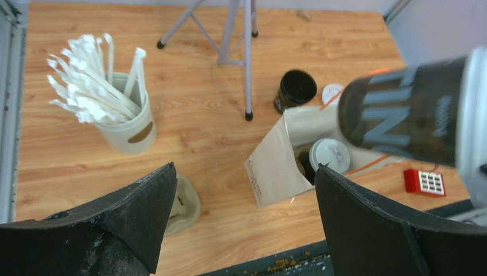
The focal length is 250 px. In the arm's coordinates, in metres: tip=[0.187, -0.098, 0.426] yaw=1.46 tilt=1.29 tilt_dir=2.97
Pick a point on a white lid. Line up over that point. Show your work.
White lid: at (328, 152)
Where the gripper would land: (203, 222)
Gap right in the image ≈ 0.245 m
Gap up in the image ≈ 0.141 m
Image right, in the arm's axes = (cos(yaw), sin(yaw)) = (cos(1.46), sin(1.46)) = (0.111, 0.994)
Image up, in the arm's axes = (-sin(yaw), cos(yaw)) = (-0.994, 0.111)
Move = gap right × image right + gap up × image up = 0.245 × (0.111, 0.994) + 0.141 × (-0.994, 0.111) = (-0.113, 0.259) m
Target = tip + move = (0.187, -0.098) + (-0.113, 0.259) = (0.074, 0.161) m
Length of the move = √((-0.113)² + 0.259²) = 0.283 m
Lined up to begin with (within 0.02 m)? 0.283 ≥ 0.02, so no
